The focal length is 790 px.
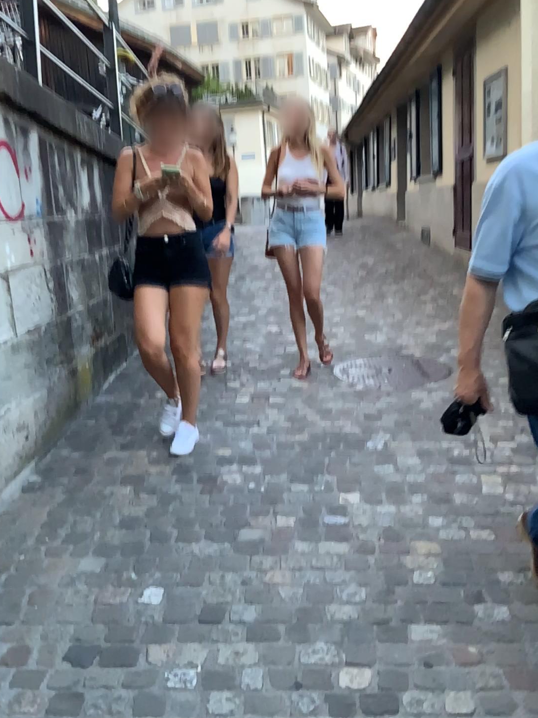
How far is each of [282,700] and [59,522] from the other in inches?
53.2

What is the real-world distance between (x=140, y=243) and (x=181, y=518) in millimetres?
1255

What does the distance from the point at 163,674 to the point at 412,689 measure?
646mm

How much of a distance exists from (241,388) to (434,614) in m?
2.51

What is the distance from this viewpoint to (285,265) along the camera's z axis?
4.87m

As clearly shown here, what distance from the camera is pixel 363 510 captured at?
3.08 meters

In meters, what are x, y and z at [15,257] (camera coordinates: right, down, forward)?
(-1.09, -0.43, 3.37)

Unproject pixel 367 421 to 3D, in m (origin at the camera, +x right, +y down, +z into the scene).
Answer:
(0.51, 0.32, 4.10)

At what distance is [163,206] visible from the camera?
11.5 ft

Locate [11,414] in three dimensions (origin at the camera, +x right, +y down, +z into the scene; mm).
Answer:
(-1061, 226, 3257)

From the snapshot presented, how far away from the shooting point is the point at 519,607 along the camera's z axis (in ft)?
7.86

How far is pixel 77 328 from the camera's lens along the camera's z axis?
4382 mm

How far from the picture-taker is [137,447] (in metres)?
3.82

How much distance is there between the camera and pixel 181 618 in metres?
2.38

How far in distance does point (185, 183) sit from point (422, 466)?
5.41ft

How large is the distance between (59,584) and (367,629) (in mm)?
1001

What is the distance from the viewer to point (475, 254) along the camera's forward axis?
206 cm

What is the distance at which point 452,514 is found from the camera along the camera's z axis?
3.02 meters
